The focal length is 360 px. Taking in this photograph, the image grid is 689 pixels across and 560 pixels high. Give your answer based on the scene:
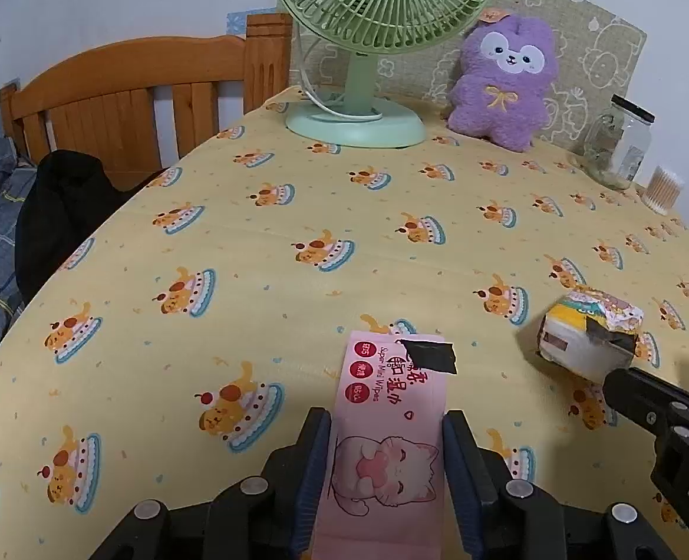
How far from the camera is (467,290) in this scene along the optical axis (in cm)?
21.3

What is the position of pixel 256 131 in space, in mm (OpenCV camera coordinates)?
(-104, -174, 390)

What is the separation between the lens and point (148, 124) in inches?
25.20

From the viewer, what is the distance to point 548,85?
1.305 feet

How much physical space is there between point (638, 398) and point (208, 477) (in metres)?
0.178

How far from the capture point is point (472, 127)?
1.457ft

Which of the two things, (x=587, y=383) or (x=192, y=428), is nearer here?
(x=192, y=428)

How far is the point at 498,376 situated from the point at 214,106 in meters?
0.661

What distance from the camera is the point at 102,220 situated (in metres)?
0.586

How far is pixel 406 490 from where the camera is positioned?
0.323ft

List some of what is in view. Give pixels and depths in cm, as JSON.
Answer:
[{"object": "pink wipes pack", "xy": [386, 444], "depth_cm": 10.9}, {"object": "tissue pack", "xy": [586, 329], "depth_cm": 14.4}]

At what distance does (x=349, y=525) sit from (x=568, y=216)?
350 mm

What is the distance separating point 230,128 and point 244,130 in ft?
0.072

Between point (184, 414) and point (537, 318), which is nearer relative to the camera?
point (184, 414)

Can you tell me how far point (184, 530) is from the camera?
61 millimetres

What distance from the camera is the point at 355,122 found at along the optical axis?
0.378 meters

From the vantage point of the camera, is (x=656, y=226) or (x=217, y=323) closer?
(x=217, y=323)

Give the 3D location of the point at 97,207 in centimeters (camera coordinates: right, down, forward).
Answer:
(-47.8, -15.4, 57.4)
